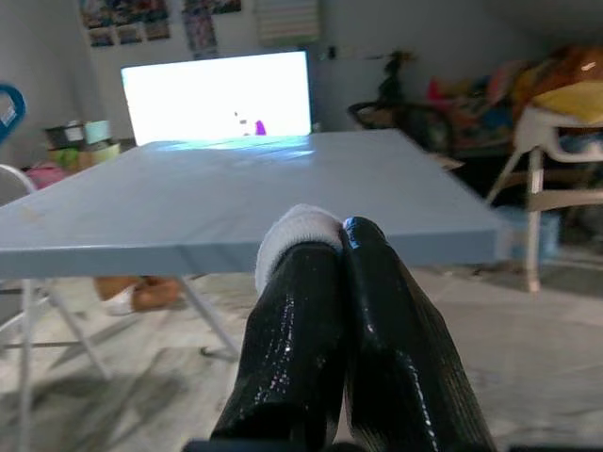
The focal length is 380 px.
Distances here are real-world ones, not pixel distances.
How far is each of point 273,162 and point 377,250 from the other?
2.513 ft

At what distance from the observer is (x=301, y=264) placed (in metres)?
0.072

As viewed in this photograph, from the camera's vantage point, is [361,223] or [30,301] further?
[30,301]

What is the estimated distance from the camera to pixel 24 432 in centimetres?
89.4

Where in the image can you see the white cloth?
[294,232]

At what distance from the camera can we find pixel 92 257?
1.616ft

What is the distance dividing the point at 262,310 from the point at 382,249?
0.027 meters

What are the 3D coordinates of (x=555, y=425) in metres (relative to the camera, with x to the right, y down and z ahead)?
(0.629, 0.503, 0.949)

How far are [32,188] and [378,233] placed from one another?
113.2cm

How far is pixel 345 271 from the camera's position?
0.075 metres

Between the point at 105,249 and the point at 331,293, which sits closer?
the point at 331,293

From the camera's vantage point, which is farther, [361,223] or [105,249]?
[105,249]

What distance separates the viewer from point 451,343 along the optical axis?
0.223 feet

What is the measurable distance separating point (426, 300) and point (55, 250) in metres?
0.543

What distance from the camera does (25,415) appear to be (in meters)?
0.902

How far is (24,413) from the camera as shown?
898mm

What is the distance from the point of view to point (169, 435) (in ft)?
3.348

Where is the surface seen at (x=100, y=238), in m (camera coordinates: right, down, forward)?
(-0.256, 0.023, 0.496)
